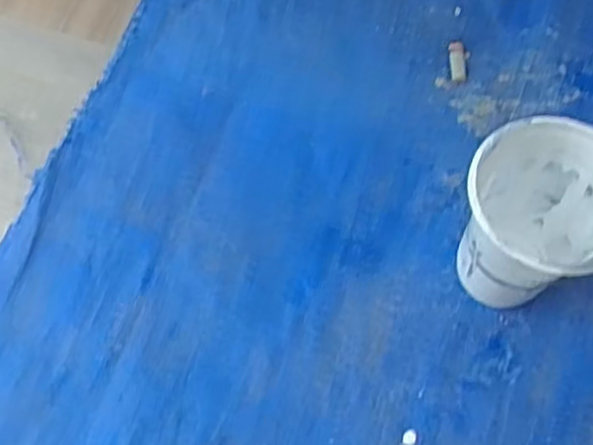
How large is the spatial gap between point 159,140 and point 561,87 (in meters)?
0.303

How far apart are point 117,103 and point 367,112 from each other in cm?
18.7

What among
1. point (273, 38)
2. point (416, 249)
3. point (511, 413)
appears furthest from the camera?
point (273, 38)

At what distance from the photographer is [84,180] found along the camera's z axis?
50.8 cm

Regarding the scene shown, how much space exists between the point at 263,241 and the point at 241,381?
9.6 centimetres

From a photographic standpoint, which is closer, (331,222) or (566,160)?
(566,160)

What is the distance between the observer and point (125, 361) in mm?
460

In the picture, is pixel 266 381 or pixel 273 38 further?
pixel 273 38

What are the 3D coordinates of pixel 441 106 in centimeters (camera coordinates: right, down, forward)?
(10.8, -8.6, 51.7)

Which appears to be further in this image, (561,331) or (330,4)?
(330,4)

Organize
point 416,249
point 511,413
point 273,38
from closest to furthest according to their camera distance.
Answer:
point 511,413
point 416,249
point 273,38

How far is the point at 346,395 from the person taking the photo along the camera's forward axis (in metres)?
0.445

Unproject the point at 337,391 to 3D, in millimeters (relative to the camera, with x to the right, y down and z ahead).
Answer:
(26, 108, 446)

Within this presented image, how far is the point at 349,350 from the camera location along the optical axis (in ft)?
1.494

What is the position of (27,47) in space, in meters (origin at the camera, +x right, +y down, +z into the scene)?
(-0.216, -0.141, 0.564)

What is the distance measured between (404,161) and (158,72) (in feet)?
0.653

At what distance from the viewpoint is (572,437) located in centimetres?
42.8

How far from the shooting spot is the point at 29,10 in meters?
0.579

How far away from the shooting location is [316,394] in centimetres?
44.6

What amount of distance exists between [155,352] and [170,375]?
1.9 cm

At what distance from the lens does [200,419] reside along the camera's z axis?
1.455 ft

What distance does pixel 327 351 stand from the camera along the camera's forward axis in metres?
0.456

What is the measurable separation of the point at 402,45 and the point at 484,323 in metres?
0.223
